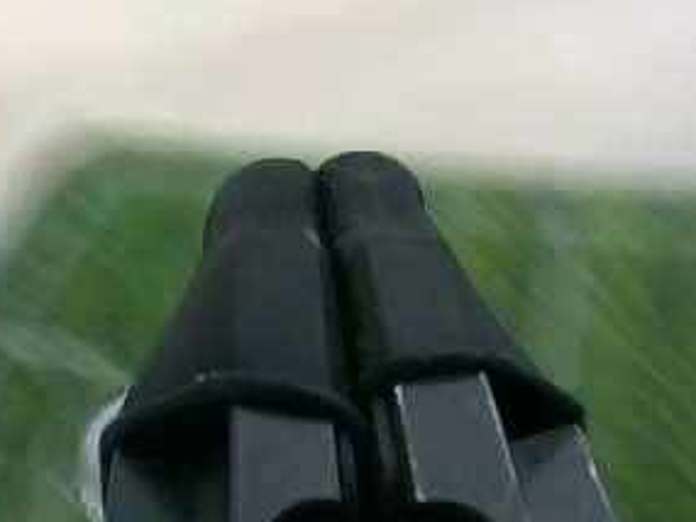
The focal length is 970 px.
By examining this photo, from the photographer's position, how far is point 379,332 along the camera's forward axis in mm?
71

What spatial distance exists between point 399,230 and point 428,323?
0.042ft

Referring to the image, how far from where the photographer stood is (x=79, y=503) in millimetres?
169

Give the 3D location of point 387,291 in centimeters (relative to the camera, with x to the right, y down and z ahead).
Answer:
(0.3, 0.2, 7.4)

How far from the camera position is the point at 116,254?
0.22 metres

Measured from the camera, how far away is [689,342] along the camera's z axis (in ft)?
0.57

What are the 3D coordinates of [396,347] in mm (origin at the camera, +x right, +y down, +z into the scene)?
(3, 6, 69)

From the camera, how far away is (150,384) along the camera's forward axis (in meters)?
0.07

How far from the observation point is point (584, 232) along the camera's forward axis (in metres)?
0.20

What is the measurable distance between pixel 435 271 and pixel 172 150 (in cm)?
17.7

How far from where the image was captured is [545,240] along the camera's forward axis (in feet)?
0.65

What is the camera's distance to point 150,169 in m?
0.24

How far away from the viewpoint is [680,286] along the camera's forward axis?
0.18 m

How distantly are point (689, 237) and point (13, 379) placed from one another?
13.6cm

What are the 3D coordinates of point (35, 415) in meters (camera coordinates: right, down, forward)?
(-0.061, 0.030, 0.186)
